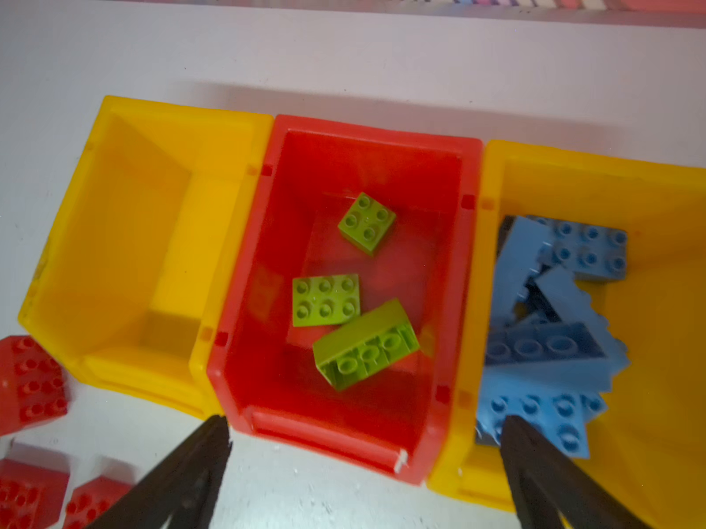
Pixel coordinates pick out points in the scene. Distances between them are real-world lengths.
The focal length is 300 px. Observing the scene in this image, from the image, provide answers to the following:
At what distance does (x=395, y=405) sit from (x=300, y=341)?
0.263 ft

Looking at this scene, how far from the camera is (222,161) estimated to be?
23.0 cm

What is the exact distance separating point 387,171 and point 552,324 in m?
0.129

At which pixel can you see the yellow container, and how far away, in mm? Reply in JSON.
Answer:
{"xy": [688, 321], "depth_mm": 149}

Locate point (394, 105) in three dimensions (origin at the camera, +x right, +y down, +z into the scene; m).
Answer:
(0.036, -0.131, 0.258)

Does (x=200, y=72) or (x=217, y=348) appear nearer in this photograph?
(x=217, y=348)

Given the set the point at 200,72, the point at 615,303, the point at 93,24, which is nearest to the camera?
the point at 615,303

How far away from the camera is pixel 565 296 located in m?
0.172

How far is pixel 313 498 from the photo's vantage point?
20.8cm

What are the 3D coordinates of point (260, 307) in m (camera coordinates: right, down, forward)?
(-0.055, 0.024, 0.181)

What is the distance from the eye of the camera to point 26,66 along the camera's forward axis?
0.334 m

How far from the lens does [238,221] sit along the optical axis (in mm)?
169

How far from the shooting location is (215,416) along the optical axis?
0.307 ft

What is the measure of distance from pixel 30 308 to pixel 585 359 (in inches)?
11.84

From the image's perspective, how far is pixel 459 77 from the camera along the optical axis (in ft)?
0.834

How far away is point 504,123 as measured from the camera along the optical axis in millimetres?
240

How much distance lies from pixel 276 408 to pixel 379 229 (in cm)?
12.7

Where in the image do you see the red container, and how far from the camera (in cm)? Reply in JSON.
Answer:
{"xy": [321, 440], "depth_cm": 17.8}

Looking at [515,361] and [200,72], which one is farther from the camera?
[200,72]
